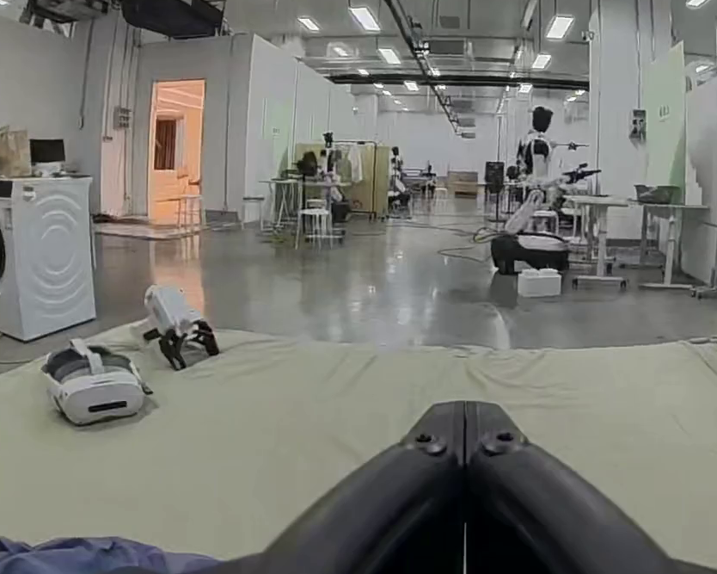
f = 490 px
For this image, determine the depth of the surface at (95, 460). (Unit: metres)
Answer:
~0.71 m
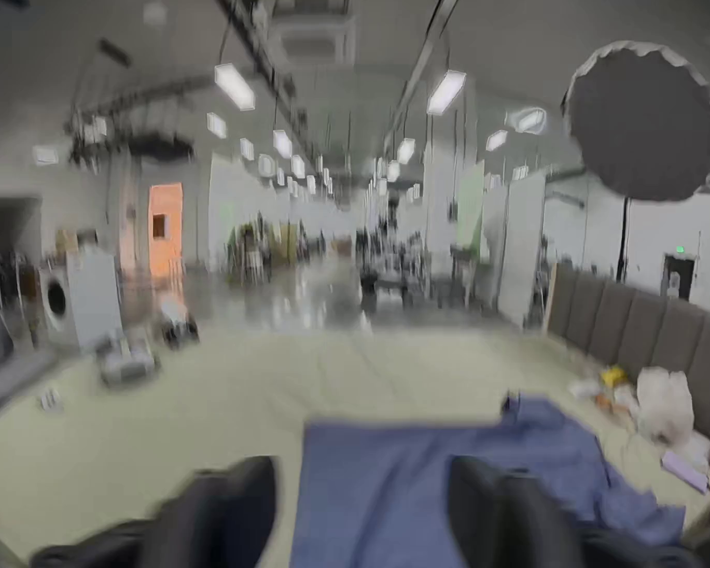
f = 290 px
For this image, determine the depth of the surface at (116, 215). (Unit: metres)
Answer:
~5.62 m
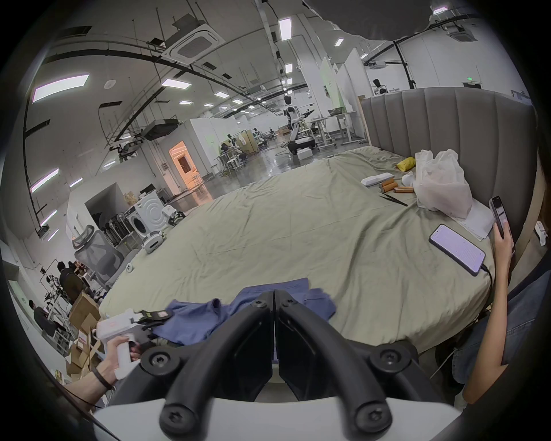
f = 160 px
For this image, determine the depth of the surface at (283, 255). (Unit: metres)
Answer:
~0.46 m
